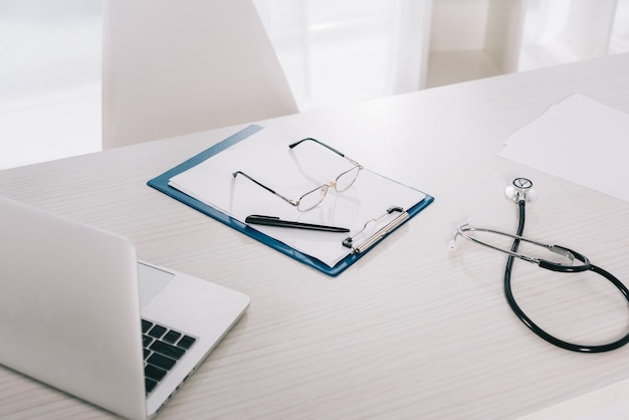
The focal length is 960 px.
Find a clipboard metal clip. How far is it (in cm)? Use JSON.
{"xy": [378, 233], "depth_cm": 121.6}
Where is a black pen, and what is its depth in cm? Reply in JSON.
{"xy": [290, 224], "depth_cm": 123.4}
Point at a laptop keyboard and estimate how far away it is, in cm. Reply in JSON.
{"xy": [161, 351], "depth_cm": 107.0}
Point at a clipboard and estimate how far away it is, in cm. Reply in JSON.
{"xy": [255, 233], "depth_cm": 123.2}
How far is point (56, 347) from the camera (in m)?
1.01
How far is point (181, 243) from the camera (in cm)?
122.5
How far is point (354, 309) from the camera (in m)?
1.13
